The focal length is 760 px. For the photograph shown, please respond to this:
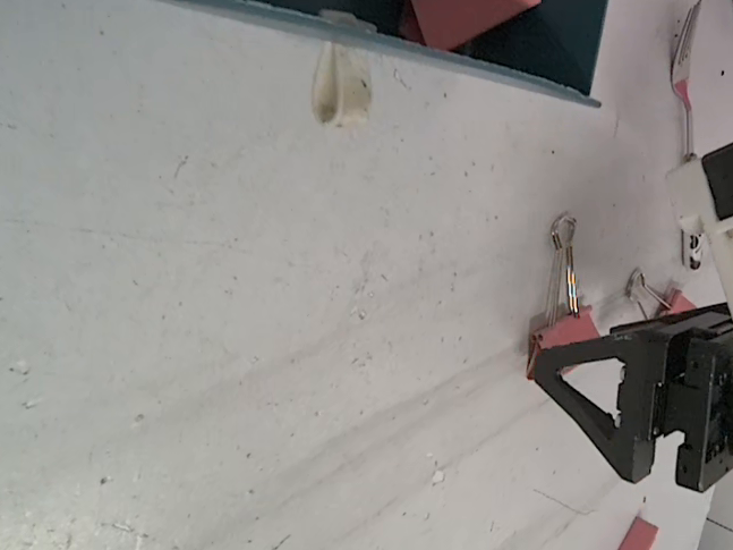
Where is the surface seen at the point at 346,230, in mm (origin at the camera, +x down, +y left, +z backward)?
(-15, 4, -295)

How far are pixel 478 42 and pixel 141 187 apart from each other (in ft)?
0.44

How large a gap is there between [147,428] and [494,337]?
0.18 m

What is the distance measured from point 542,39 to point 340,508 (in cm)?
19.7

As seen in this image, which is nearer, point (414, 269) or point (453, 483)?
point (414, 269)

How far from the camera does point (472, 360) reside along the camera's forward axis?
0.37 meters

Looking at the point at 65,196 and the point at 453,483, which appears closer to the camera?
the point at 65,196

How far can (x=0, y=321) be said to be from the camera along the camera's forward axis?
22.4 centimetres

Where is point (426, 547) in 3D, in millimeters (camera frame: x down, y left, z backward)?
(127, -33, -382)

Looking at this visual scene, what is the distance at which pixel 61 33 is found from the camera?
0.22 metres

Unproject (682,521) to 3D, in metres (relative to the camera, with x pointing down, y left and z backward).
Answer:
(0.217, -0.296, -0.663)

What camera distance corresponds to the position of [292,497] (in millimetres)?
310

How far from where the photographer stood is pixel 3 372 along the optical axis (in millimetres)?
228

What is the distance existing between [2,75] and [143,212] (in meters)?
0.05

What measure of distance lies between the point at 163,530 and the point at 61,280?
3.50 inches

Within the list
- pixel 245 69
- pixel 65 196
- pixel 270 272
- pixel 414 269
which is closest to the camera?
pixel 65 196

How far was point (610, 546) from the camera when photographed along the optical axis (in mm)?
553

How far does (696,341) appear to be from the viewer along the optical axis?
0.32m

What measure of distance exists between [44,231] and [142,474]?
0.262ft

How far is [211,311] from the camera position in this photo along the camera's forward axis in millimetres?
265

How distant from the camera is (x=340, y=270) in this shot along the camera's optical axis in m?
0.30

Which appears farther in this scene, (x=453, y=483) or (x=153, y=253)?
(x=453, y=483)

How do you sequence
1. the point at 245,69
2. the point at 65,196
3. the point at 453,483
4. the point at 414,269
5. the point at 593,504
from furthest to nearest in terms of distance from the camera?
the point at 593,504
the point at 453,483
the point at 414,269
the point at 245,69
the point at 65,196
